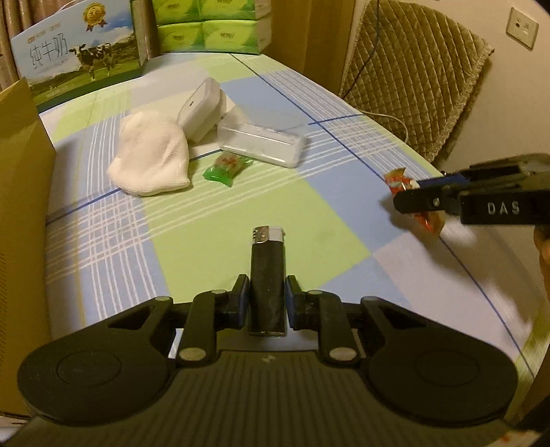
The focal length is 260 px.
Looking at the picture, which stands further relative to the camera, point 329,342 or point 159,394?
point 329,342

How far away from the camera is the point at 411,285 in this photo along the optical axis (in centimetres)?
17.2

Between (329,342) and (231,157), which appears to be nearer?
(329,342)

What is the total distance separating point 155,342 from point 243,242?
13.0 cm

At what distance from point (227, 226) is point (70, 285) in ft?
0.478

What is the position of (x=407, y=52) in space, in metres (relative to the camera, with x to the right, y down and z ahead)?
(0.393, -0.470, 0.531)

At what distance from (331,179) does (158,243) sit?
6.60 inches

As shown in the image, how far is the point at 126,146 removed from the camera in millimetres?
212

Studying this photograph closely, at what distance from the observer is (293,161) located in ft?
0.822

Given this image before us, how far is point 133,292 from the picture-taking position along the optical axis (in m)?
0.163

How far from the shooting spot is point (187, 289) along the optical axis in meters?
0.168

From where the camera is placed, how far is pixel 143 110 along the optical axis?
0.322 meters

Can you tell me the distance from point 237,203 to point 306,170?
3.06 inches

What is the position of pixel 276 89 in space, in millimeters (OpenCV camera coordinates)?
(13, -200, 361)

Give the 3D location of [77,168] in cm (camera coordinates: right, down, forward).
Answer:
(-23.1, -6.1, 24.5)

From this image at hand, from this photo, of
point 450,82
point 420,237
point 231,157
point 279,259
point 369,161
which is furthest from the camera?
point 450,82

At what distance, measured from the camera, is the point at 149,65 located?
45.5cm

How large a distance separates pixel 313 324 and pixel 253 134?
0.754 feet

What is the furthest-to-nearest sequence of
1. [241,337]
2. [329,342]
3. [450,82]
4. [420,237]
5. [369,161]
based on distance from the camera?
[450,82] > [369,161] > [420,237] > [241,337] > [329,342]

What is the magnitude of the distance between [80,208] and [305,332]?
0.236 metres

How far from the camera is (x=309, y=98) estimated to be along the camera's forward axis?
34.8cm

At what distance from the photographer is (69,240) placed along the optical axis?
186 mm

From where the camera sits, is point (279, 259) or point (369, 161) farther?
point (369, 161)
